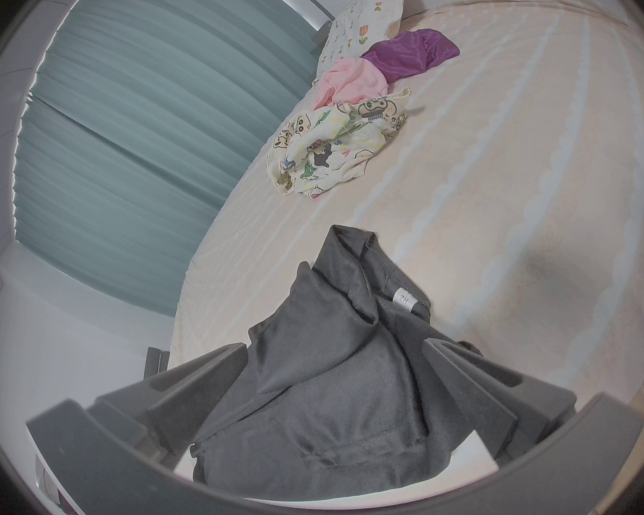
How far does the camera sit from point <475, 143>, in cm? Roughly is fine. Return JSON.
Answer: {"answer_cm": 14}
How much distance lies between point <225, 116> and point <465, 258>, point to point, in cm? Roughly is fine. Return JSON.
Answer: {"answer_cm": 167}
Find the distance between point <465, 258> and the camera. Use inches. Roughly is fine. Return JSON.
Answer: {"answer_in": 5}
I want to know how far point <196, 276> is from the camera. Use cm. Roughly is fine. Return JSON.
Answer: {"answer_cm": 91}
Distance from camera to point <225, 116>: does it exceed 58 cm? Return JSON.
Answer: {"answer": true}
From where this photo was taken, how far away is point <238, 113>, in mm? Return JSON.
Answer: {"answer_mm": 1148}
